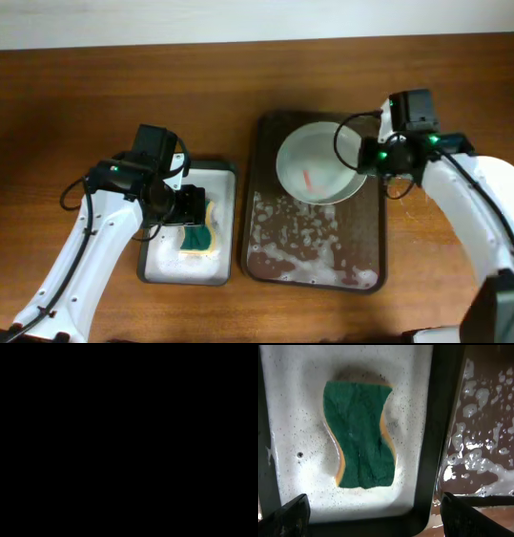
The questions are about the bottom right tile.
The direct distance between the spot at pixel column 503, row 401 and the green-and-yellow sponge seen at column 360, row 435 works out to 0.194 m.
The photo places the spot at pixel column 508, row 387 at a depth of 0.228 m.
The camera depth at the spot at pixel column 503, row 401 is 0.232 m.
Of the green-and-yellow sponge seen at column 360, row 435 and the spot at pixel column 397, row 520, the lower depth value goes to the green-and-yellow sponge seen at column 360, row 435.
